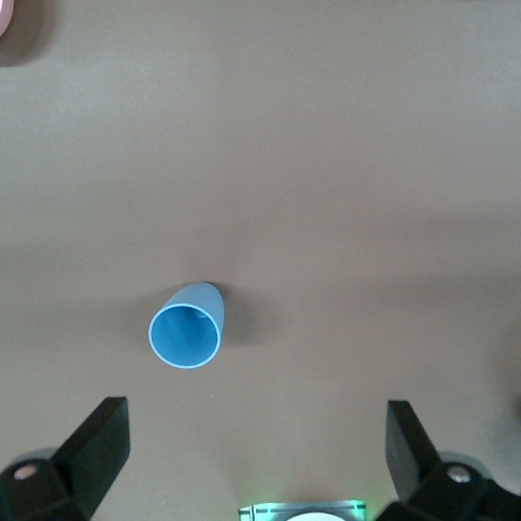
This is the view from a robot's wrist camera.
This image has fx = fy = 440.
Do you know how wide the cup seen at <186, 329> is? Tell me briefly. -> Approximately 7.9cm.
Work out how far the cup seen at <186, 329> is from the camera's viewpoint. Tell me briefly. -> It's 54.4cm away.
